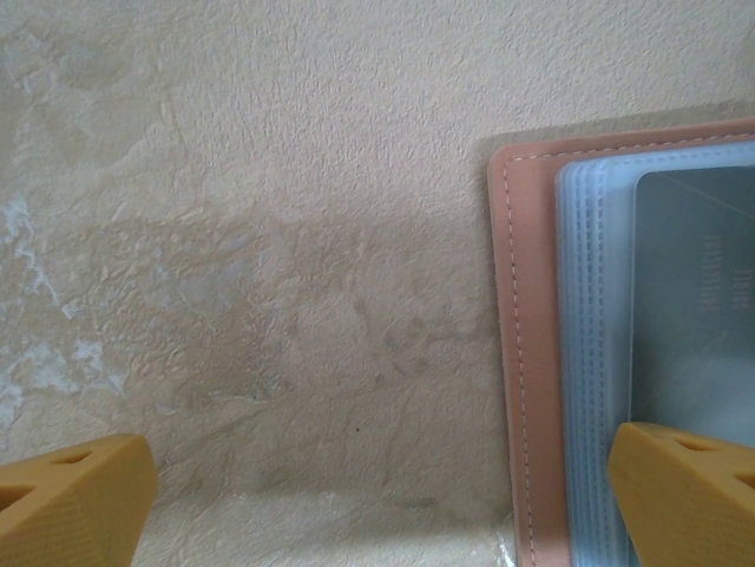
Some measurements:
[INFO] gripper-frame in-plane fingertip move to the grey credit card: right 6.1 cm and up 2.5 cm
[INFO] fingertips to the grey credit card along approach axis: 0.7 cm
